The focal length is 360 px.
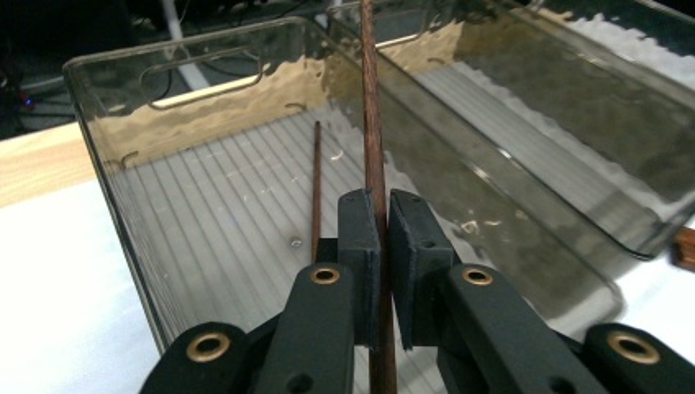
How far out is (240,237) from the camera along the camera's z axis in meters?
0.224

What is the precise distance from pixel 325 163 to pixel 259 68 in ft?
0.290

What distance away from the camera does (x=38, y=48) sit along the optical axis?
4.007 ft

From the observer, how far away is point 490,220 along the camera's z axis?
0.598 feet

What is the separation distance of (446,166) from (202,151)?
18.0 centimetres

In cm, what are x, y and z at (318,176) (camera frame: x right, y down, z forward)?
(-2.1, -1.5, 26.2)

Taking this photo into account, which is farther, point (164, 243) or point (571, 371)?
point (164, 243)

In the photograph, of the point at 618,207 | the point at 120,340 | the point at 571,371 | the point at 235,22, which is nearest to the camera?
the point at 571,371

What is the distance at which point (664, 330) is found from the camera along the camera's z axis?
0.705ft

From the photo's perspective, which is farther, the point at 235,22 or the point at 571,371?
the point at 235,22

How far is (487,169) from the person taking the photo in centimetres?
19.7

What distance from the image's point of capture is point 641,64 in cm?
26.6

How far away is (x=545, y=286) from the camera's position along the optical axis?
169mm

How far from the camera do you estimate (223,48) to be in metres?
0.245

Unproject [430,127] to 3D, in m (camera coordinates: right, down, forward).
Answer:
(0.046, -0.039, 0.196)

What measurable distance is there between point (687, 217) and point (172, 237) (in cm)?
28.2

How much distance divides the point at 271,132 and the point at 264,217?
0.280 ft
